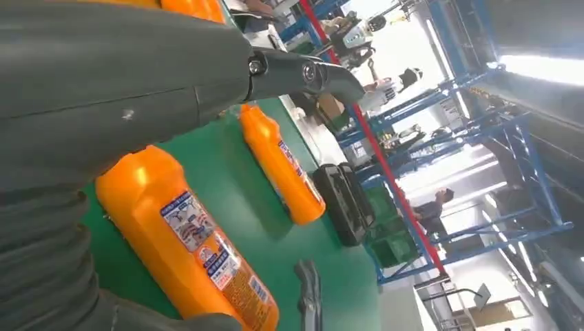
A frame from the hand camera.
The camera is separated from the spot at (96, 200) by 272mm.
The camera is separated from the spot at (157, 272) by 265mm.
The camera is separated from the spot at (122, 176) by 256mm.
